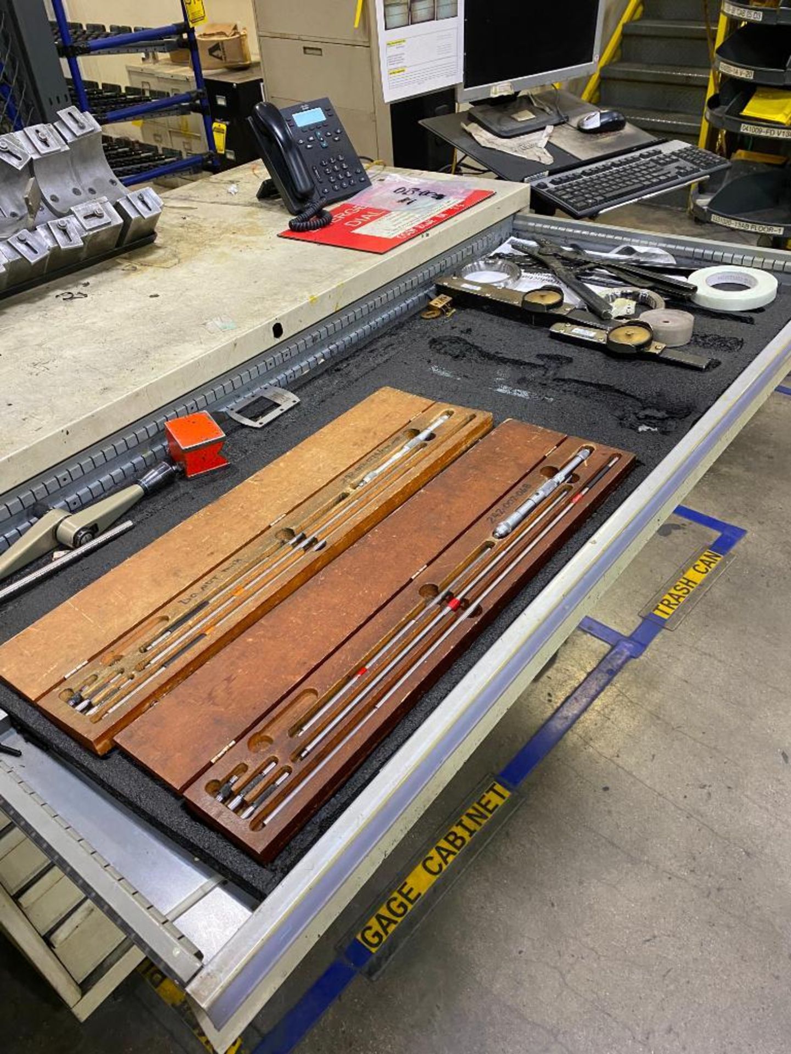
Question: Compute the depth of the white rag on desk in camera coordinates. Round it.
Answer: 2.3 m

Question: If you stretched a string from the black keyboard at (627, 177) straight to the roll of white tape at (733, 288), how long would it be? Round it.
Answer: 0.6 m

Question: For the black keyboard and the metal bracket plate, whose distance to the camera is larger?
Answer: the black keyboard

Question: Find the depth of the roll of white tape at (733, 288). Round it.
Answer: 1.7 m

